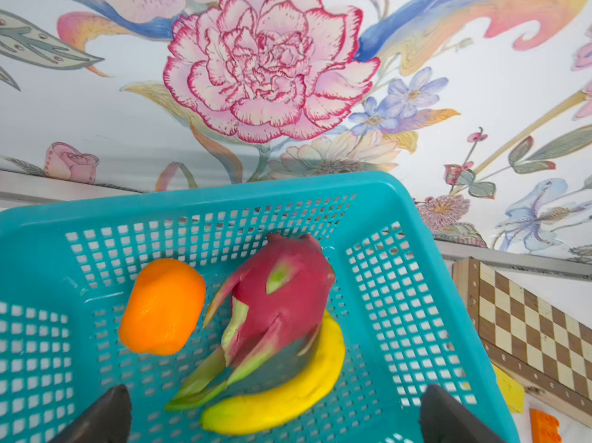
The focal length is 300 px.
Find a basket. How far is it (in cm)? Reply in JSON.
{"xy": [46, 265], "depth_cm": 21.2}
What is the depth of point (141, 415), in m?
0.251
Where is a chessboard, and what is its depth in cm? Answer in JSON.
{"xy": [538, 343], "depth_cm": 39.3}
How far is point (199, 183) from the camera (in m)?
0.339
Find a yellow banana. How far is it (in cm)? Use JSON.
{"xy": [246, 414], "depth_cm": 25.1}
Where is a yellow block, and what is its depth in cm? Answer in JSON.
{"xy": [511, 388], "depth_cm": 35.2}
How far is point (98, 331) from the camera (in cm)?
26.3
